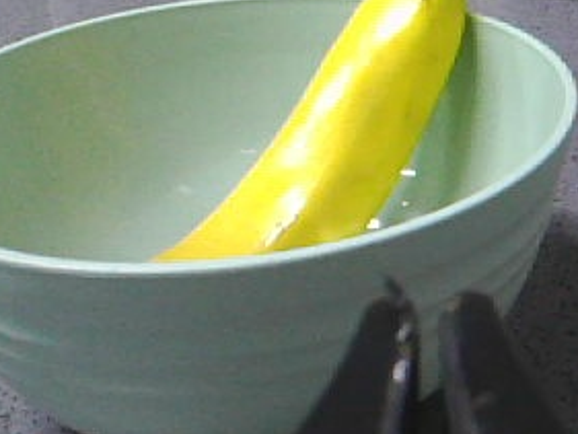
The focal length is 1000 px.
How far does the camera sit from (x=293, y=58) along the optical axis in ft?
1.256

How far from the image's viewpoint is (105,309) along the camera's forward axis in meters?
0.222

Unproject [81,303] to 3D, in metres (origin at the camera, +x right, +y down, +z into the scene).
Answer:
(-0.043, 0.017, 0.222)

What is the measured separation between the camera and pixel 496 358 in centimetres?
9.6

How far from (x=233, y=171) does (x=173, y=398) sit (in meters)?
0.159

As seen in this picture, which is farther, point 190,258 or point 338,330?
point 190,258

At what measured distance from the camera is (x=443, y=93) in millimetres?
351

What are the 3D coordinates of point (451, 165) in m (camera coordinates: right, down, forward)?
(0.057, -0.018, 0.353)

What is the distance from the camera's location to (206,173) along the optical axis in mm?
388

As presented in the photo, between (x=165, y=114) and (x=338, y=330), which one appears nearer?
(x=338, y=330)

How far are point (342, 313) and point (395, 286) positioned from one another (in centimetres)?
1.4

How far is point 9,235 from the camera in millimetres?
336

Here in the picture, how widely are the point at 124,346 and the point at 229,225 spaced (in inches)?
4.07

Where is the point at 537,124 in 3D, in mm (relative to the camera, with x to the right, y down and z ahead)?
(77, -28, 305)

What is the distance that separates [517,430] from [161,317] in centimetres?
14.4

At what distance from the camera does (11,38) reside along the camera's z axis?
26.48 inches

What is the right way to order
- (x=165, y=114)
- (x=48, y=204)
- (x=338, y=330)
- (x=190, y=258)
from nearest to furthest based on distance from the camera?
1. (x=338, y=330)
2. (x=190, y=258)
3. (x=48, y=204)
4. (x=165, y=114)

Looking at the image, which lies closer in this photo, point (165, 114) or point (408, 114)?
point (408, 114)

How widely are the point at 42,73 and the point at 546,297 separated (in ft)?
0.639

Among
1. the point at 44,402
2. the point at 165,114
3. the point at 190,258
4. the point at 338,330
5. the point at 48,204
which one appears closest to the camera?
the point at 338,330

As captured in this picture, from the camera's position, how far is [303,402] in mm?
242

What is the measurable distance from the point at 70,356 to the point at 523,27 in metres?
0.455

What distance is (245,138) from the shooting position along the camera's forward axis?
1.278ft
